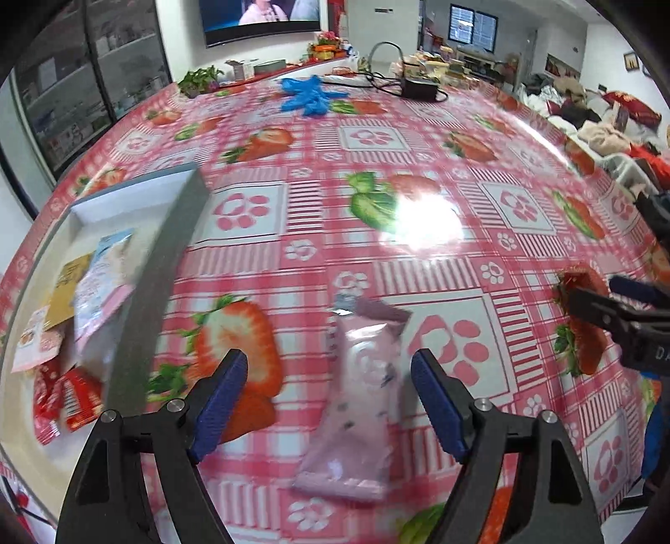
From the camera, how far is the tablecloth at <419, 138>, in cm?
25.6 centimeters, roughly.
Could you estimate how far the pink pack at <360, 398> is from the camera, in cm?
Estimated at 10.0 centimeters.
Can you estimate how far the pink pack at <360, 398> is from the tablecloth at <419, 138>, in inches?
roughly 11.3 inches
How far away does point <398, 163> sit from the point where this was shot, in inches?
Around 8.7 inches.
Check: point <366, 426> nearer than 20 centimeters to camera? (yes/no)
yes
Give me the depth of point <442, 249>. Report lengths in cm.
Estimated at 16.0 centimeters.
